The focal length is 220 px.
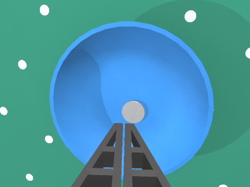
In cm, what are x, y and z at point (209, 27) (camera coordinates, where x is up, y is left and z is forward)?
(4.6, -6.0, 15.6)

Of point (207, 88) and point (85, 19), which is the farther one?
point (85, 19)

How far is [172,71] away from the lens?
6.28 inches

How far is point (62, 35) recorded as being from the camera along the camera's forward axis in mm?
176

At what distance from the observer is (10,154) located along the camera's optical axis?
21.3 cm

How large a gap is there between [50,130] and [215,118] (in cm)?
14.0

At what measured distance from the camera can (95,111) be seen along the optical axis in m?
0.181

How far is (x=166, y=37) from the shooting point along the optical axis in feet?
0.457

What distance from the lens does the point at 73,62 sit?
16.1 centimetres

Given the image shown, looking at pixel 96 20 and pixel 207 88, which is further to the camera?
pixel 96 20

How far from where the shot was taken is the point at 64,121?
17.1 centimetres

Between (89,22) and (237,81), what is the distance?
119 millimetres

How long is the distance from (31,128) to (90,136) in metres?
0.061

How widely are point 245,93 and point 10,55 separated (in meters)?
0.191

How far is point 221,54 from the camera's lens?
0.159m

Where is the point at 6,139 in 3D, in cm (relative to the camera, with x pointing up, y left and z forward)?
(-4.4, 11.4, 20.9)
